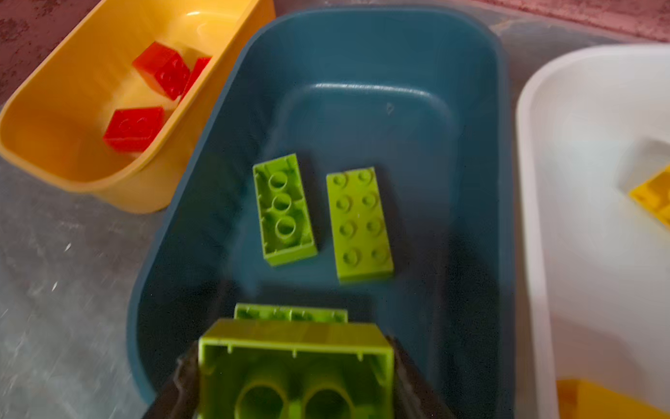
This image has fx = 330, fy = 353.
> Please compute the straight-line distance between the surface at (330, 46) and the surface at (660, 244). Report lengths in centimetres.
about 22.4 cm
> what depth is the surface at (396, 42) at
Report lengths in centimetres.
about 23.0 cm
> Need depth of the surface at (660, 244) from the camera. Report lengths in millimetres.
about 206 mm
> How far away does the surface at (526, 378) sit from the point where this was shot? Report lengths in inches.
about 5.3 in
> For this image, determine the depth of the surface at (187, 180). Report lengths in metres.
about 0.171 m
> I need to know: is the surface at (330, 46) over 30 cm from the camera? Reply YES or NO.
NO
